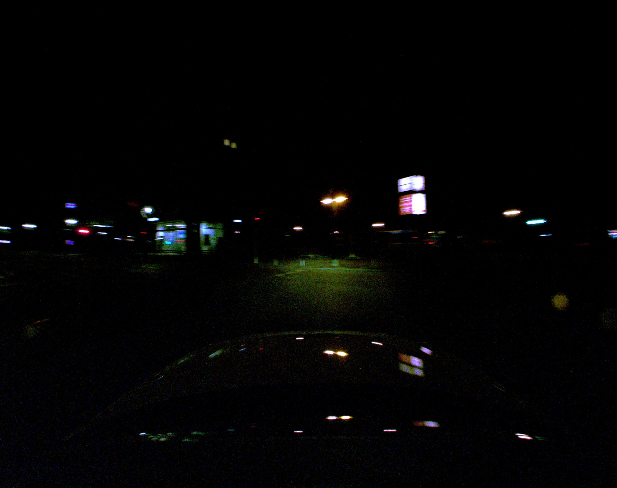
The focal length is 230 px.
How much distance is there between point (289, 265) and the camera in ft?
41.0

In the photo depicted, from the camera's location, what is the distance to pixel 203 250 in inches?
981

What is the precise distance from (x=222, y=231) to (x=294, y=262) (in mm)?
16262

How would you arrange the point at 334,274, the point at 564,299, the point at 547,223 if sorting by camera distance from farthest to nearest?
1. the point at 547,223
2. the point at 334,274
3. the point at 564,299

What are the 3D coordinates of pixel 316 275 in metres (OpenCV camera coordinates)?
(0.17, 1.34, 9.63)

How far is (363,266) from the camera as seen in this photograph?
11.1 meters

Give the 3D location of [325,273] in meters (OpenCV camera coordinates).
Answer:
(0.54, 1.32, 10.14)

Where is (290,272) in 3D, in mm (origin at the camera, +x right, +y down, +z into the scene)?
(-991, 1334, 10371)

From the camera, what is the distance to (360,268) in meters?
10.8

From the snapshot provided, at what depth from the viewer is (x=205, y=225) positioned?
88.3 ft

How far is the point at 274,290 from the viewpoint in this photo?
22.7ft

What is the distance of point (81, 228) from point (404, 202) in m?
49.8

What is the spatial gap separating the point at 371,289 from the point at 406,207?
907 centimetres

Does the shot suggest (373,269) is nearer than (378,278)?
No

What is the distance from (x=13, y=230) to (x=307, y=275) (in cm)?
7896

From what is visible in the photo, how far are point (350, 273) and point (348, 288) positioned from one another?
2.81 metres

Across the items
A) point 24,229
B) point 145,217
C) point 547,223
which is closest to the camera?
point 145,217

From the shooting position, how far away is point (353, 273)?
985 cm

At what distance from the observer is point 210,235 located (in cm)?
2601

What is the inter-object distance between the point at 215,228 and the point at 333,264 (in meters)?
19.1

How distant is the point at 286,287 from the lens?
7.42 meters

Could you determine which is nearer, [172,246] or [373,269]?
[373,269]

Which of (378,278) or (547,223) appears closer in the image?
(378,278)
